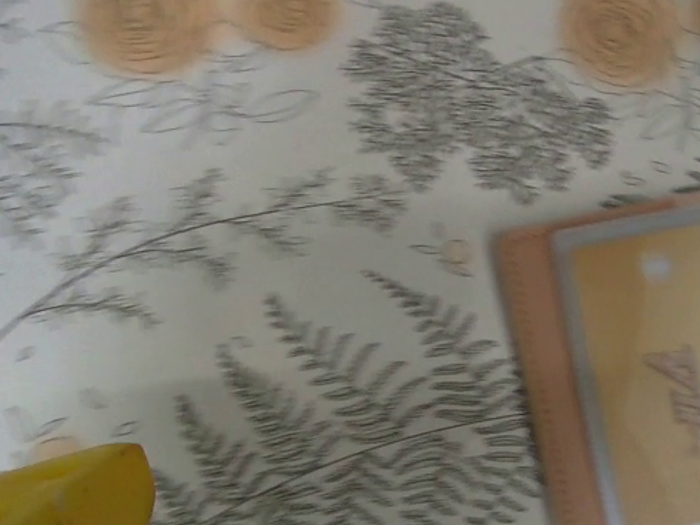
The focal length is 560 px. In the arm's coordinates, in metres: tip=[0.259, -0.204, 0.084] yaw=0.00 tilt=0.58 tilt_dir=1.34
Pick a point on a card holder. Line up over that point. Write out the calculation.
Card holder: pixel (532, 391)
Where the gripper would land: (390, 407)
Gap right in the picture ≈ 0.042 m
Gap up in the picture ≈ 0.004 m
Picture right, in the arm's axes = (cos(yaw), sin(yaw)) = (cos(0.00), sin(0.00)) = (1.000, 0.000)
Picture up, in the arm's axes = (-sin(yaw), cos(yaw)) = (0.000, 1.000)
Move = gap right × picture right + gap up × picture up = 0.042 × (1.000, 0.000) + 0.004 × (0.000, 1.000) = (0.042, 0.004) m
New position = tip + move = (0.259, -0.204) + (0.042, 0.004) = (0.301, -0.200) m
Distance to move = √(0.042² + 0.004²) = 0.042 m
Lined up before the move (within 0.02 m)? 0.042 ≥ 0.02, so no
